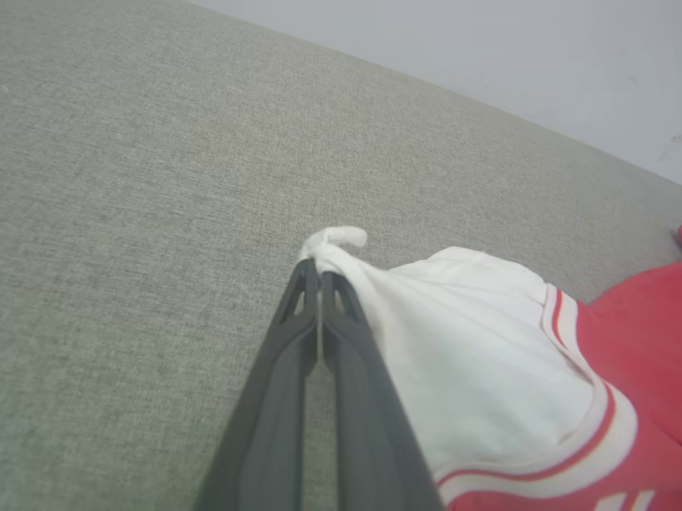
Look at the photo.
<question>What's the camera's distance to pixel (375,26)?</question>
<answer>52.2 centimeters</answer>
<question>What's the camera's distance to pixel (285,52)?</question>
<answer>30.9 centimeters</answer>
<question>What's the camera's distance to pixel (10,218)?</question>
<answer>13.2 centimeters</answer>
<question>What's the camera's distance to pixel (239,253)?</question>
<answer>15.7 centimeters</answer>
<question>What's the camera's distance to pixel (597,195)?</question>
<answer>31.5 centimeters</answer>
